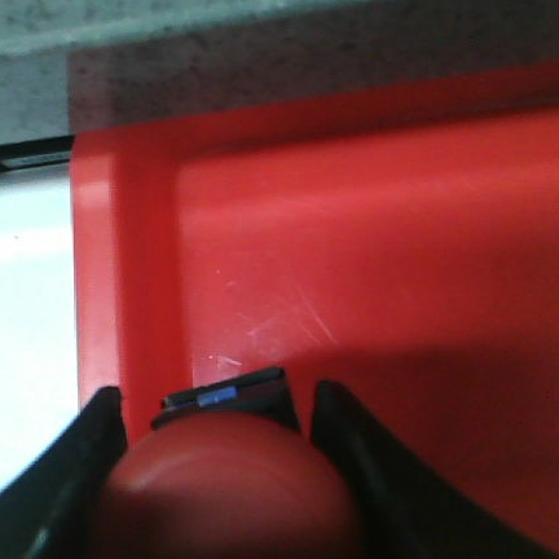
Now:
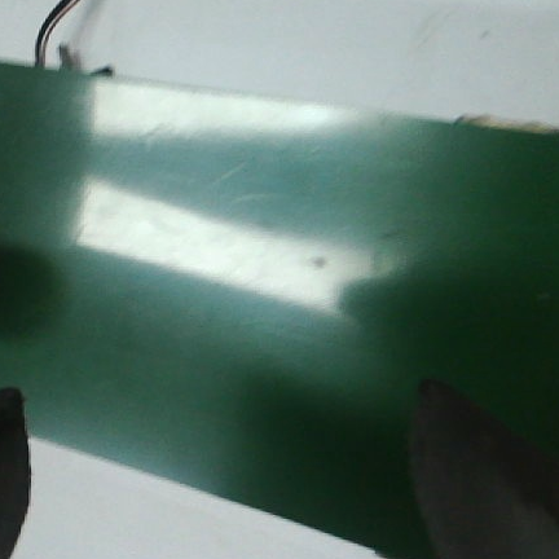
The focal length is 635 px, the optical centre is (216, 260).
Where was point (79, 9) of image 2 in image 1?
out of view
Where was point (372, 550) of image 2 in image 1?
out of view
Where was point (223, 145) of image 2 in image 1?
out of view
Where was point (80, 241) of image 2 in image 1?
out of view
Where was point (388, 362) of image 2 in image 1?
out of view
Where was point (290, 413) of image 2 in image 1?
out of view
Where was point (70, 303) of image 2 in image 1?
out of view
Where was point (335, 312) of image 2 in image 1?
out of view
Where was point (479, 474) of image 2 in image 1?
on the gripper
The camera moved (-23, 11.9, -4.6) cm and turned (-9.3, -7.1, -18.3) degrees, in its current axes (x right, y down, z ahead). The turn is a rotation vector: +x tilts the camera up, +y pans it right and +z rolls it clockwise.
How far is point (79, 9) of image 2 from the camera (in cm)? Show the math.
Same point in image 1: out of view, so can't triangulate
Estimated depth: about 32.8 cm
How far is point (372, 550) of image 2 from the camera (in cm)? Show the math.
Same point in image 1: out of view, so can't triangulate
Estimated depth: about 21.1 cm
